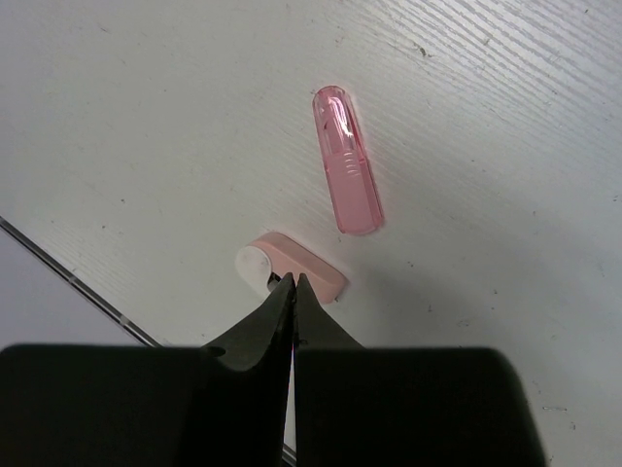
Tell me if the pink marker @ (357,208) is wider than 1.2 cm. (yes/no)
yes
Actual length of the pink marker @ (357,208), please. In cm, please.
8.6 cm
